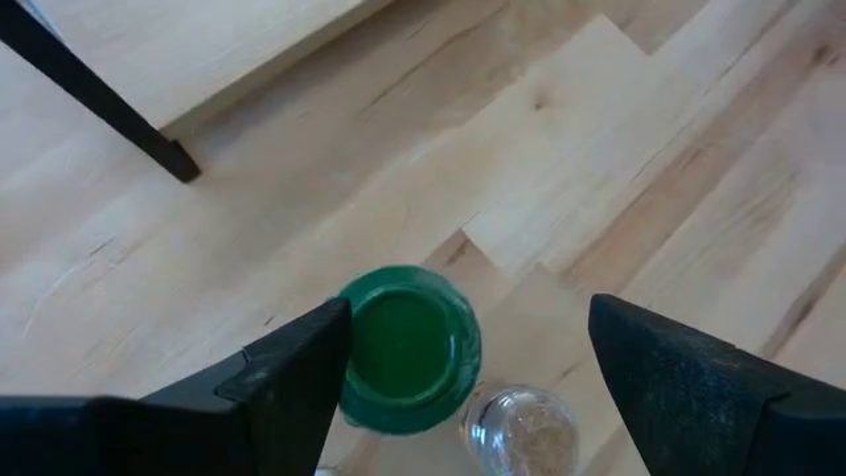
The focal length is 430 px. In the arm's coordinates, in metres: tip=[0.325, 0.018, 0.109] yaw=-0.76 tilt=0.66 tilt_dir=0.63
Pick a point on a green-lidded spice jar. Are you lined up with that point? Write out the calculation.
Green-lidded spice jar: at (402, 347)
Going straight down, the gripper lands at: (459, 320)
Gap right in the picture ≈ -0.015 m
Gap up in the picture ≈ -0.007 m
Picture right, in the arm's axes = (cos(yaw), sin(yaw)) = (cos(-0.76), sin(-0.76)) = (0.725, -0.689)
Picture up, in the arm's axes = (-sin(yaw), cos(yaw)) = (0.689, 0.725)
Move = gap right × picture right + gap up × picture up = -0.015 × (0.725, -0.689) + (-0.007) × (0.689, 0.725) = (-0.016, 0.005) m
Goal = tip + move = (0.325, 0.018) + (-0.016, 0.005) = (0.309, 0.023) m
Distance to move = √((-0.016)² + 0.005²) = 0.017 m
Lined up (within 0.02 m)? 0.017 < 0.02, so yes
